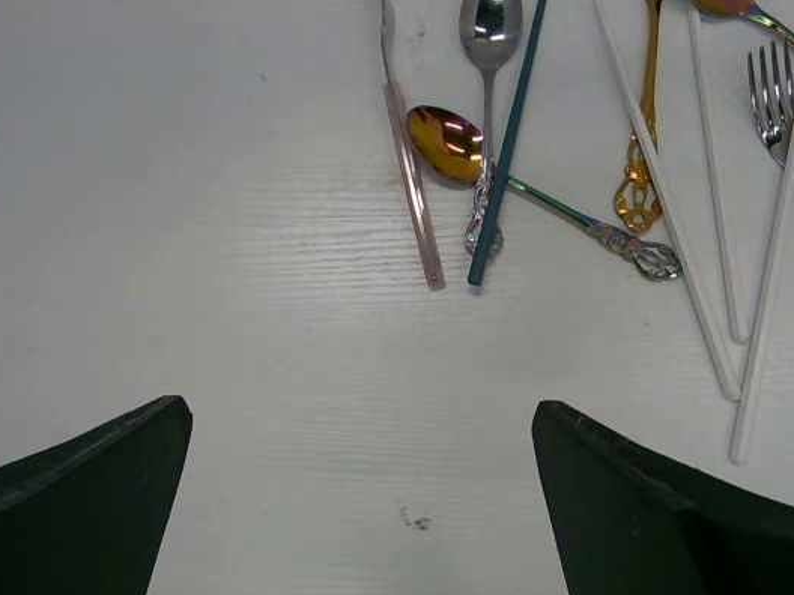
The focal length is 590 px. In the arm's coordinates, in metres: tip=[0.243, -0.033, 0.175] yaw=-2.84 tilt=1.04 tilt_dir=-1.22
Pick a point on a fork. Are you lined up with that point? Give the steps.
Fork: pixel (772, 102)
Spot straight below the gripper: (398, 423)
Gap right in the picture ≈ 0.199 m
Gap up in the picture ≈ 0.168 m
Picture right, in the arm's axes = (cos(yaw), sin(yaw)) = (cos(-2.84), sin(-2.84)) = (-0.955, -0.297)
Picture up, in the arm's axes = (-sin(yaw), cos(yaw)) = (0.297, -0.955)
Move = gap right × picture right + gap up × picture up = 0.199 × (-0.955, -0.297) + 0.168 × (0.297, -0.955) = (-0.140, -0.220) m
New position = tip + move = (0.243, -0.033) + (-0.140, -0.220) = (0.103, -0.253) m
Distance to move = √((-0.140)² + (-0.220)²) = 0.261 m
Lined up (within 0.02 m)? 0.261 ≥ 0.02, so no
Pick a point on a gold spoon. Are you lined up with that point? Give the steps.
Gold spoon: pixel (447, 140)
Spot straight below the gripper: (398, 423)
Gap right in the picture ≈ 0.027 m
Gap up in the picture ≈ 0.147 m
Picture right, in the arm's axes = (cos(yaw), sin(yaw)) = (cos(-2.84), sin(-2.84)) = (-0.955, -0.297)
Picture up, in the arm's axes = (-sin(yaw), cos(yaw)) = (0.297, -0.955)
Move = gap right × picture right + gap up × picture up = 0.027 × (-0.955, -0.297) + 0.147 × (0.297, -0.955) = (0.018, -0.148) m
New position = tip + move = (0.243, -0.033) + (0.018, -0.148) = (0.261, -0.181) m
Distance to move = √(0.018² + (-0.148)²) = 0.149 m
Lined up (within 0.02 m)? 0.149 ≥ 0.02, so no
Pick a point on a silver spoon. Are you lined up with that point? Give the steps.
Silver spoon: pixel (487, 20)
Spot straight below the gripper: (398, 423)
Gap right in the picture ≈ 0.050 m
Gap up in the picture ≈ 0.215 m
Picture right, in the arm's axes = (cos(yaw), sin(yaw)) = (cos(-2.84), sin(-2.84)) = (-0.955, -0.297)
Picture up, in the arm's axes = (-sin(yaw), cos(yaw)) = (0.297, -0.955)
Move = gap right × picture right + gap up × picture up = 0.050 × (-0.955, -0.297) + 0.215 × (0.297, -0.955) = (0.016, -0.220) m
New position = tip + move = (0.243, -0.033) + (0.016, -0.220) = (0.259, -0.253) m
Distance to move = √(0.016² + (-0.220)²) = 0.221 m
Lined up (within 0.02 m)? 0.221 ≥ 0.02, so no
